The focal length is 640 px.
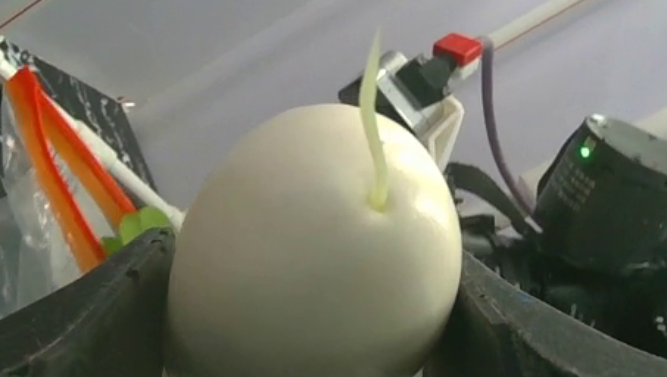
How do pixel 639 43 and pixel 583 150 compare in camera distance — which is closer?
pixel 583 150

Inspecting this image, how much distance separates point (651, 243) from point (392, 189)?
0.231 metres

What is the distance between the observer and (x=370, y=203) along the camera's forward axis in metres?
0.106

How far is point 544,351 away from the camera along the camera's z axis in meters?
0.080

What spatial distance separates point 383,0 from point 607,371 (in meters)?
0.970

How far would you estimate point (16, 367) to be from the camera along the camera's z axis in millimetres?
70

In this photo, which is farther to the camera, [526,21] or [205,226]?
[526,21]

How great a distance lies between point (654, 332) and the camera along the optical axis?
30.8 cm

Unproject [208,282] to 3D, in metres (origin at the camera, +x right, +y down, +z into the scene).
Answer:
(-0.022, 0.016, 0.112)

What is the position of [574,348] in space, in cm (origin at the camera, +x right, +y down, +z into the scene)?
(3.0, 2.0, 8.1)

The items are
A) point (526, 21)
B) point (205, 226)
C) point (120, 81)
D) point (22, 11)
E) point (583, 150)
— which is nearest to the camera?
point (205, 226)

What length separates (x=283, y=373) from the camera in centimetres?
11.1

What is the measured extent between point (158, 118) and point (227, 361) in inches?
38.95

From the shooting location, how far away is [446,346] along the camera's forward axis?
121 mm

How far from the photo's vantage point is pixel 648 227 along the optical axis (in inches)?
11.29

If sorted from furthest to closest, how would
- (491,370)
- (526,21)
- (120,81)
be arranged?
(120,81) → (526,21) → (491,370)

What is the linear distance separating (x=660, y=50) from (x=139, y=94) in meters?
0.768

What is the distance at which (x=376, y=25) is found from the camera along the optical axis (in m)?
0.984

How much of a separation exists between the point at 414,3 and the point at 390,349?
92.5cm

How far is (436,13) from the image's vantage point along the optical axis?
3.154ft

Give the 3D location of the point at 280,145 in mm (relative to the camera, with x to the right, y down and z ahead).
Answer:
(-9, -8, 113)

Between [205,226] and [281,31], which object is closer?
[205,226]

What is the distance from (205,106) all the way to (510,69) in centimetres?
48.0
